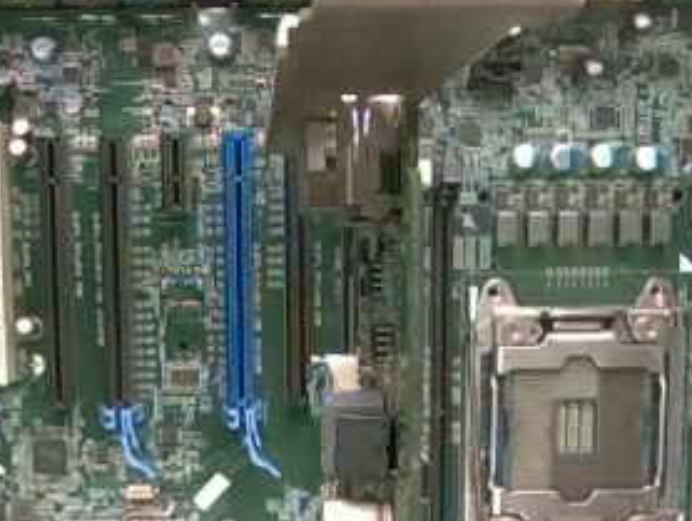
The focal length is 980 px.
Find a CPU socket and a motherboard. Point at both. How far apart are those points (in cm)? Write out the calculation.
CPU socket: at (571, 434), depth ≈ 33.9 cm
Motherboard: at (163, 335), depth ≈ 33.4 cm
Gap across the image ≈ 14.5 cm
Depth gap = 33.9 − 33.4 = 0.5 cm
Total distance = √(gap across the image² + depth gap²) = √(14.5² + 0.5²) = 14.5 cm
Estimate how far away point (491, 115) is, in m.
0.33
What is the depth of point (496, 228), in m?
0.33
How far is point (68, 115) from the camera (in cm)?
32.6
